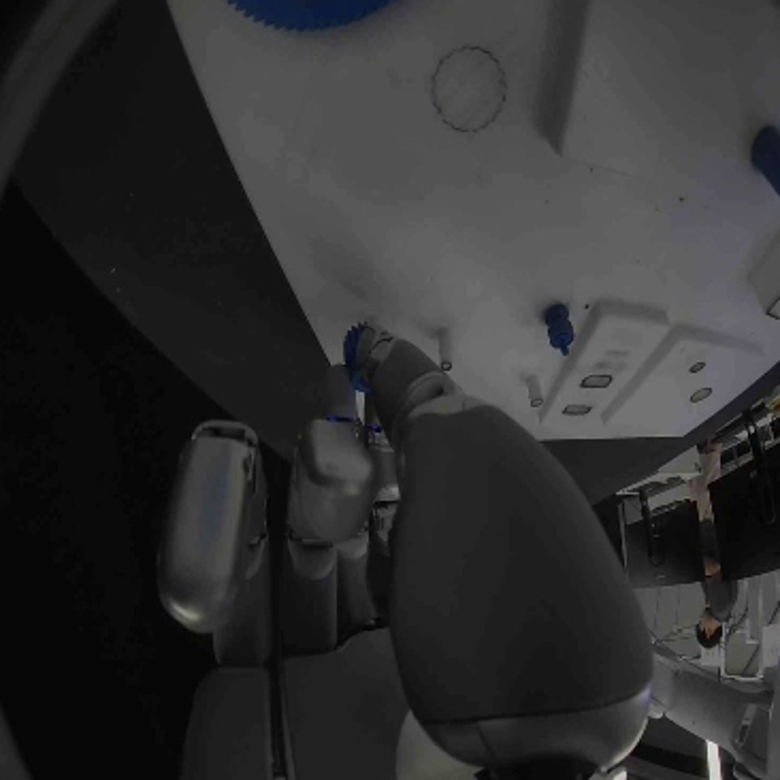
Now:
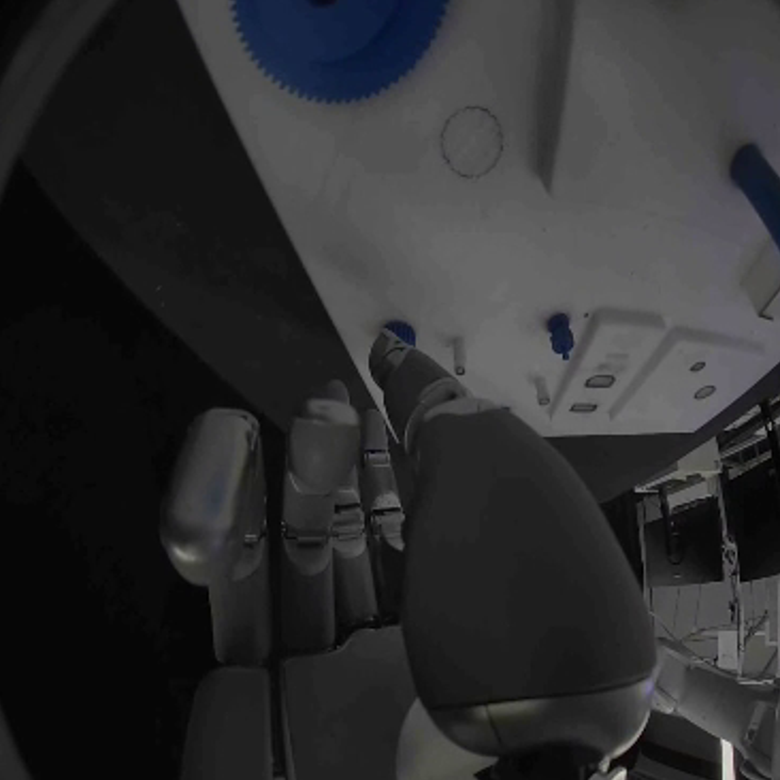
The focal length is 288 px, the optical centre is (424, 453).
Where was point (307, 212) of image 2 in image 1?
[274, 175]
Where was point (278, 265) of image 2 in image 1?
[241, 241]
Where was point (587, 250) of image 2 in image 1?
[593, 230]
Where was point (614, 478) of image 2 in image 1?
[602, 482]
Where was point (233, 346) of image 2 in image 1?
[195, 339]
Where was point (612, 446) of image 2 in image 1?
[602, 450]
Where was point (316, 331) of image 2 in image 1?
[285, 320]
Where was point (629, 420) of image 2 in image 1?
[623, 423]
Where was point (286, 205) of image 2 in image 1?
[250, 168]
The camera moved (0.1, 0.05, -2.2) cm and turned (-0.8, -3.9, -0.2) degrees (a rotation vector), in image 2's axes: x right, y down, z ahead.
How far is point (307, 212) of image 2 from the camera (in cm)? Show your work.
Match in image 1: (274, 175)
Lens distortion: too large to triangulate
Estimated depth ~ 10.5 cm
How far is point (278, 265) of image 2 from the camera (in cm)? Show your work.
Match in image 1: (241, 241)
Lens distortion: too large to triangulate
Estimated depth ~ 12.9 cm
